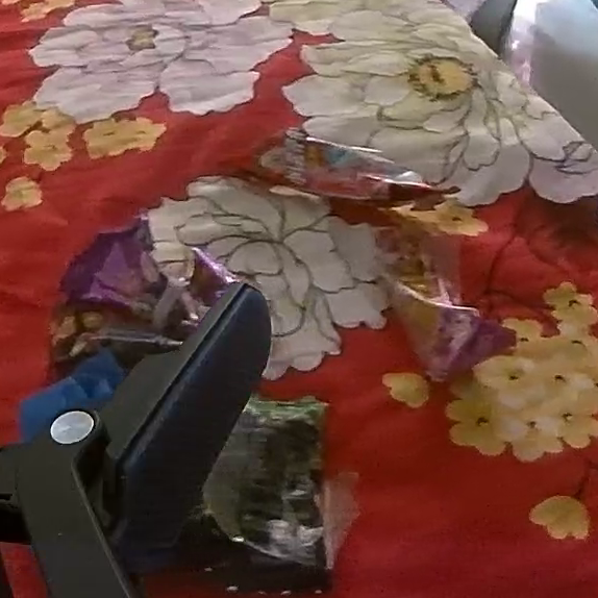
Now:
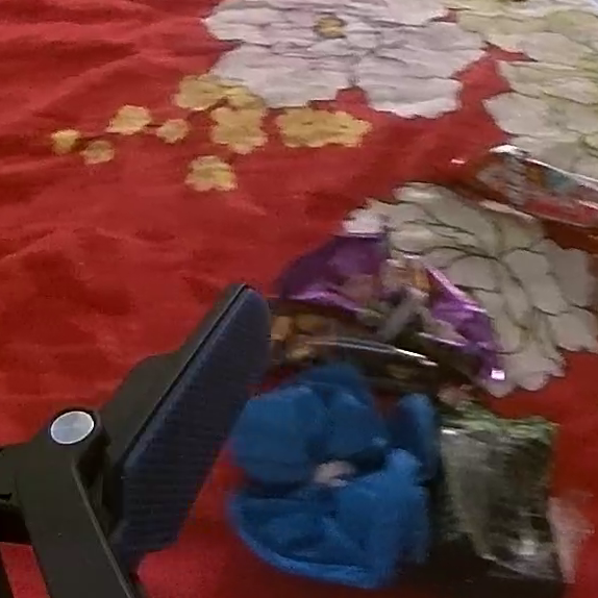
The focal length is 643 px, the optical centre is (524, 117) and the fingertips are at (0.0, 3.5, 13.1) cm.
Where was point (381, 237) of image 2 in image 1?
[138, 230]
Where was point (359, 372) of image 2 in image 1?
[123, 361]
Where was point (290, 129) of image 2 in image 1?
[94, 142]
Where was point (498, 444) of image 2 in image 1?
[256, 426]
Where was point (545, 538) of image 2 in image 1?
[311, 522]
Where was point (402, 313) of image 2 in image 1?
[166, 302]
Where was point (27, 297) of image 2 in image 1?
out of view
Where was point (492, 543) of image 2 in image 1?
[246, 526]
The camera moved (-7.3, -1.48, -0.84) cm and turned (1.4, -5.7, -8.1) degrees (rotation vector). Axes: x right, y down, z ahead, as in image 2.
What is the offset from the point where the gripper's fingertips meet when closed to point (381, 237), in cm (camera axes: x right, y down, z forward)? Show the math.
In image 1: (138, 230)
Lens distortion: too large to triangulate
Depth ≈ 21.6 cm
Right of the camera ≈ -5.0 cm
Down from the camera ≈ 4.1 cm
From the fingertips = (right, down, depth) - fingertips = (-5.0, 4.1, 21.6) - (0.0, 3.5, 13.1) = (-5.0, 0.6, 8.5) cm
Would closing now pinch that exact spot? no
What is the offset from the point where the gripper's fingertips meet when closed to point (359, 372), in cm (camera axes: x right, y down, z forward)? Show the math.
In image 1: (123, 361)
Lens distortion: too large to triangulate
Depth ≈ 19.1 cm
Right of the camera ≈ -5.3 cm
Down from the camera ≈ 8.2 cm
From the fingertips = (right, down, depth) - fingertips = (-5.3, 8.2, 19.1) - (0.0, 3.5, 13.1) = (-5.3, 4.7, 6.0) cm
Would closing now pinch that exact spot? no
